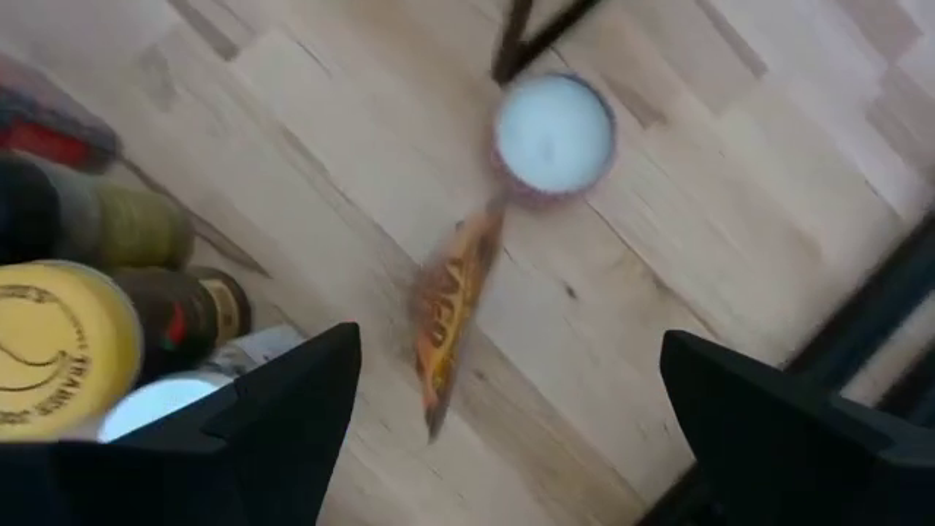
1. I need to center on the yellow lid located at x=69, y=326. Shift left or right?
left
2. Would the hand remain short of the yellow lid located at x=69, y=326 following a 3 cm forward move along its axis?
no
